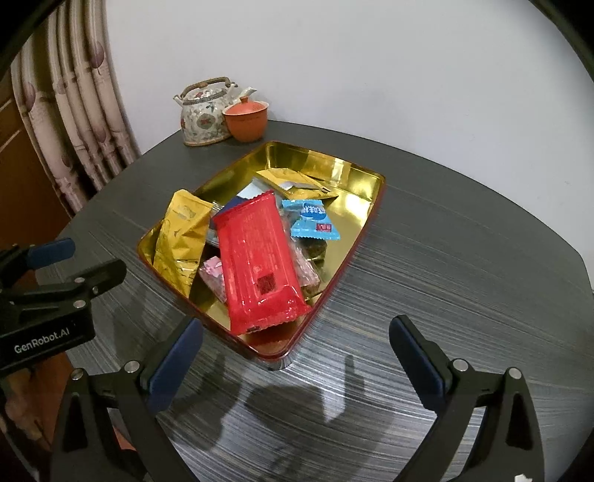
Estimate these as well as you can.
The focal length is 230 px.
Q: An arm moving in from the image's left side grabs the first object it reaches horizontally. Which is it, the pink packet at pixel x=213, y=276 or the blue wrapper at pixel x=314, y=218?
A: the pink packet
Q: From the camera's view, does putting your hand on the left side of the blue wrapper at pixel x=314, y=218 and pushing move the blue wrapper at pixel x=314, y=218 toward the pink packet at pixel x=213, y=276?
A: no
